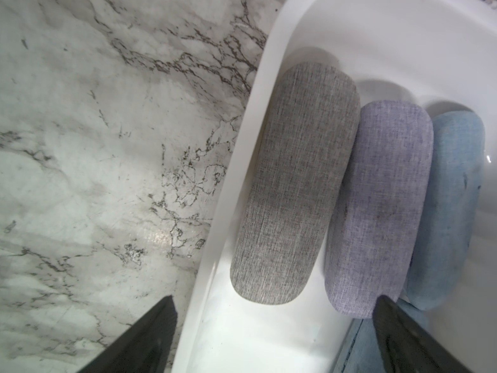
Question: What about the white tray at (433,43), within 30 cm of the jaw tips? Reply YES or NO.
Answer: YES

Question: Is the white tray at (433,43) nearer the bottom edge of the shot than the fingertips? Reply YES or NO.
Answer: NO

